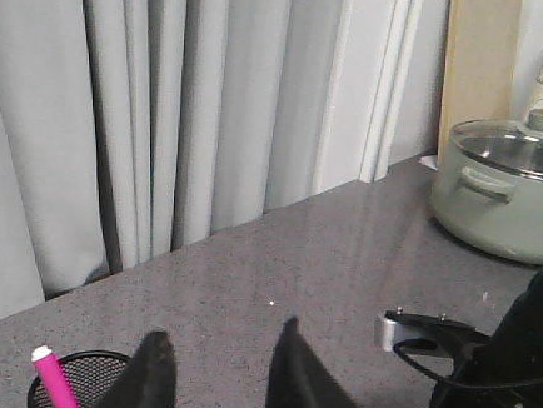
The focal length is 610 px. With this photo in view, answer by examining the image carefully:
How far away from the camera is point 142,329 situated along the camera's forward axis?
659 mm

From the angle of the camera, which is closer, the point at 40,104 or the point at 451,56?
the point at 40,104

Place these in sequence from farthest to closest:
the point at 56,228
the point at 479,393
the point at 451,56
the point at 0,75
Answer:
1. the point at 451,56
2. the point at 56,228
3. the point at 0,75
4. the point at 479,393

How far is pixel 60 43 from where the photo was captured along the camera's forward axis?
60.7 centimetres

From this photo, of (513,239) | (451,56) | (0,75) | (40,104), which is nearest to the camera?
(0,75)

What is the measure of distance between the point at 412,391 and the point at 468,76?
28.50 inches

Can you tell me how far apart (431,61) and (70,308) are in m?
0.77

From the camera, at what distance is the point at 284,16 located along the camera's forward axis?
80.1cm

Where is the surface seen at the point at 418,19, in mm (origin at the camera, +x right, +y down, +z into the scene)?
(234, -296, 1013)

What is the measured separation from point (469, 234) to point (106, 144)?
1.696 ft

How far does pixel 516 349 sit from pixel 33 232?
50.7cm

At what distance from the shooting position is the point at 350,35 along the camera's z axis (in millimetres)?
929

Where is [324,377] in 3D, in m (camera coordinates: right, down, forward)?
(0.008, 0.027, 0.099)

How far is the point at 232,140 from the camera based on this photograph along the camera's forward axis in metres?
0.86

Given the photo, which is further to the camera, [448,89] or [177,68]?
[448,89]

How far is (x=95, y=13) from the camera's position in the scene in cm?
61.9

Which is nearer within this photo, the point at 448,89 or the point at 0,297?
the point at 0,297

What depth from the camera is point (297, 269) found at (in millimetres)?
810

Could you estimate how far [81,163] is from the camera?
681 millimetres

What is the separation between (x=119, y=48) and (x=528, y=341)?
1.561 feet

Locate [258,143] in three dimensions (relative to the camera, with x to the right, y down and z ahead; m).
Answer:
(-0.019, -0.087, 0.880)

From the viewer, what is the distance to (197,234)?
2.831ft

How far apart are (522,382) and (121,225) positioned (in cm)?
49.9
